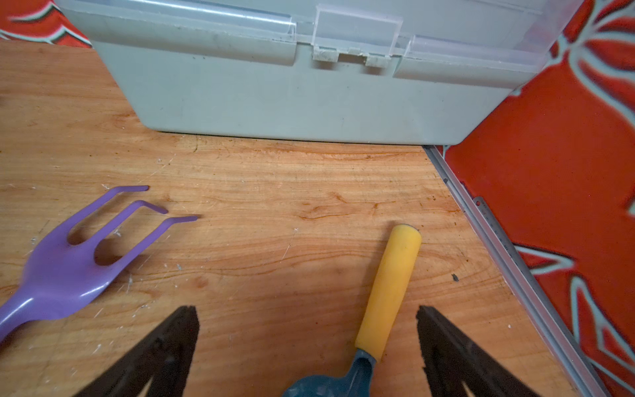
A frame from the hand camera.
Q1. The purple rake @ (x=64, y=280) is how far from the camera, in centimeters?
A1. 13.2 cm

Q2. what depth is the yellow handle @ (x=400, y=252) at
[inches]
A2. 7.1 in

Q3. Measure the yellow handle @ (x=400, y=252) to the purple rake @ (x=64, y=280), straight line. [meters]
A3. 0.225 m

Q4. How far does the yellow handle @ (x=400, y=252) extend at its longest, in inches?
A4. 3.9 in

